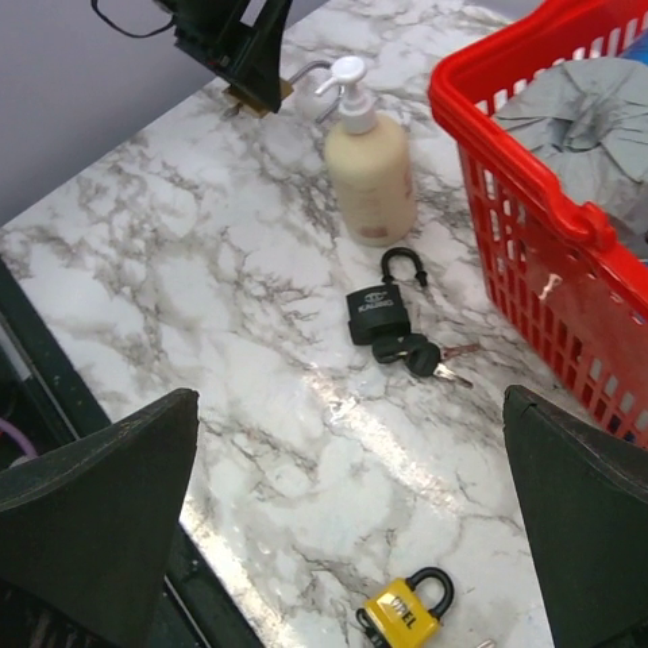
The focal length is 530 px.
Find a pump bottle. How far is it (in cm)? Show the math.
Location: (370, 177)
Edges: (325, 156), (409, 145)
Size in pixels = √((409 - 325)² + (156 - 145)²) = 85 px
Actual size ≈ 7.7 cm
Depth = focal length × actual size / size in pixels = 530 × 7.7 / 85 = 48.0 cm
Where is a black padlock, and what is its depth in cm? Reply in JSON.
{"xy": [381, 315], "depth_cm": 48.7}
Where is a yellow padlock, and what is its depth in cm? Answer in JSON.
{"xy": [404, 612], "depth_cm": 36.8}
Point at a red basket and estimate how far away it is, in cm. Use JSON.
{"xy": [529, 177], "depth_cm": 26.2}
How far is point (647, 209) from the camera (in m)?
0.279
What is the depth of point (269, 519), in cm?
44.1
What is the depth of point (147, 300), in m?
0.576
